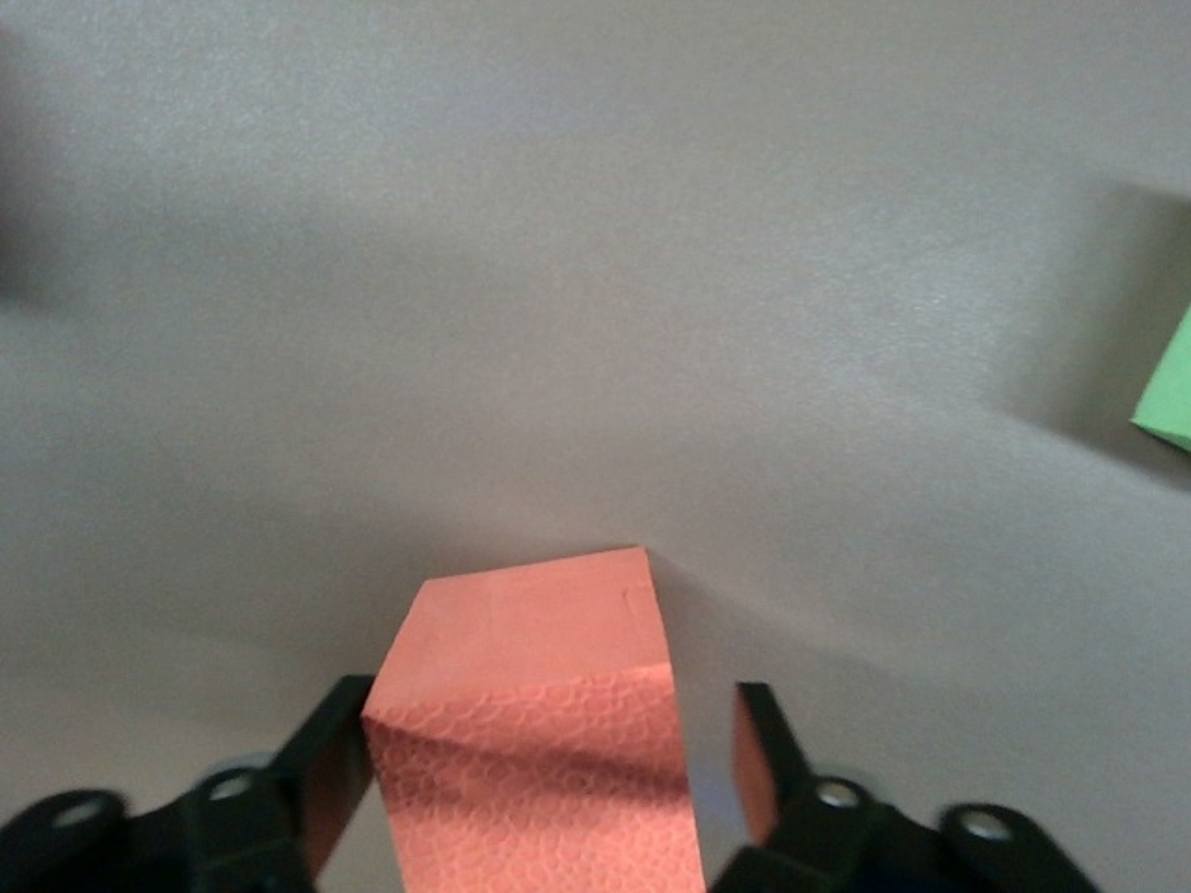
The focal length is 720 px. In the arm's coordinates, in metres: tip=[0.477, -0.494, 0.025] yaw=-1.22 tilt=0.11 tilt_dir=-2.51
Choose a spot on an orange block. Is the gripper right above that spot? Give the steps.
Orange block: at (531, 715)
Spot straight below the gripper: (556, 727)
Offset right in the picture ≈ -0.003 m
Offset up in the picture ≈ 0.022 m
Picture right, in the arm's axes = (cos(yaw), sin(yaw)) = (cos(-1.22), sin(-1.22)) = (0.344, -0.939)
Picture up, in the arm's axes = (-sin(yaw), cos(yaw)) = (0.939, 0.344)
Move = offset right × picture right + offset up × picture up = -0.003 × (0.344, -0.939) + 0.022 × (0.939, 0.344) = (0.020, 0.010) m
Goal = tip + move = (0.477, -0.494) + (0.020, 0.010) = (0.497, -0.484) m
Distance to move = √(0.020² + 0.010²) = 0.022 m
Lined up (within 0.02 m)? 0.022 ≥ 0.02, so no
